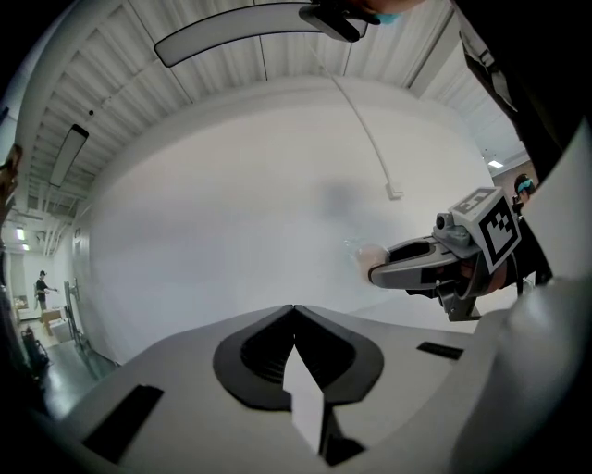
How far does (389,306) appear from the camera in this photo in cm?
60.2

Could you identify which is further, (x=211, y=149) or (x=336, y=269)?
(x=211, y=149)

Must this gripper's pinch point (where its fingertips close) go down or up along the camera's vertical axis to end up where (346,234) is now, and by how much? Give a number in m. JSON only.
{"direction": "up", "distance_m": 0.070}

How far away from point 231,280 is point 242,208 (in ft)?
1.179

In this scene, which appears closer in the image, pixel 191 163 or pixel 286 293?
pixel 286 293

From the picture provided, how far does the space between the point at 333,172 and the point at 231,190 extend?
1.785 ft

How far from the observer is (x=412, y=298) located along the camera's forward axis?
23.63 inches

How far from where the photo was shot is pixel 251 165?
2.274ft

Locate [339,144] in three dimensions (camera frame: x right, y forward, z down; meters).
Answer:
(0.268, 0.696, -0.539)

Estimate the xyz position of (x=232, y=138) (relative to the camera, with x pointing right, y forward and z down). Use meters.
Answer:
(-0.377, 0.716, -0.619)

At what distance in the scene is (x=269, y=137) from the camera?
70.9cm

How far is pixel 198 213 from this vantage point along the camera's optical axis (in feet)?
2.216

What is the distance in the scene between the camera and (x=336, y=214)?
25.88 inches

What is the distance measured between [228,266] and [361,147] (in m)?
0.990

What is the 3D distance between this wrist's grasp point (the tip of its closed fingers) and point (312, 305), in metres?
0.578

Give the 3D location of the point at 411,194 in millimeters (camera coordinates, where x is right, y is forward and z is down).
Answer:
(693, 660, -256)

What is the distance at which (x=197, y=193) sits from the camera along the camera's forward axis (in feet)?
2.251

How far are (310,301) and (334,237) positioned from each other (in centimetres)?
32.3

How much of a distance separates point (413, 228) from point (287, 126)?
95.2 cm

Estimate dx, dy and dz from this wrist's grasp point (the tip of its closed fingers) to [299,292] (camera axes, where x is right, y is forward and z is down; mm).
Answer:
(19, 517, 199)

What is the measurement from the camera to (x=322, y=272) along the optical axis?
63.3 centimetres

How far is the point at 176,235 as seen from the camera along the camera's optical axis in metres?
0.668

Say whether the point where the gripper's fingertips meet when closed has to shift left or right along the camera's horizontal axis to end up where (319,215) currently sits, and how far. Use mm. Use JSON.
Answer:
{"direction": "right", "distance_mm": 117}

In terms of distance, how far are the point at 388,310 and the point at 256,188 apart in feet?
3.067
